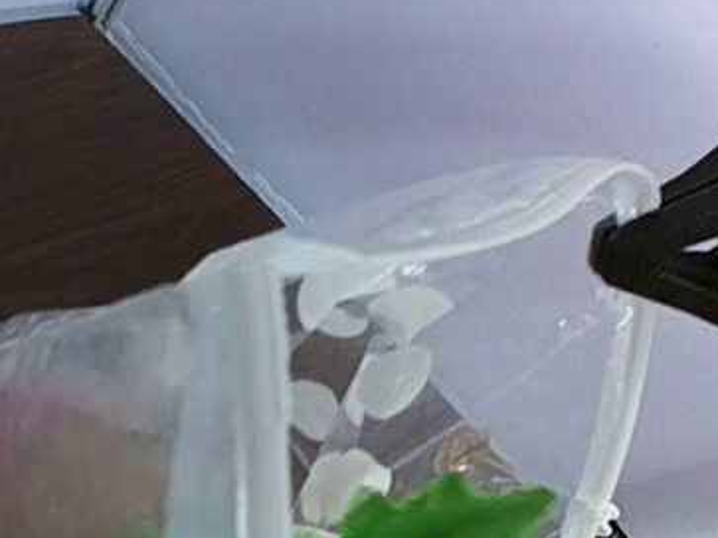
Which is the far one, the point at (x=448, y=167) or the point at (x=639, y=88)?
=> The point at (x=448, y=167) is further away.
Estimate how far from the lens the point at (x=691, y=461) is. Round it.
=> Its depth is about 22 inches.
I'd like to know which is nearer the camera: the point at (x=210, y=151) or the point at (x=616, y=254).
=> the point at (x=616, y=254)
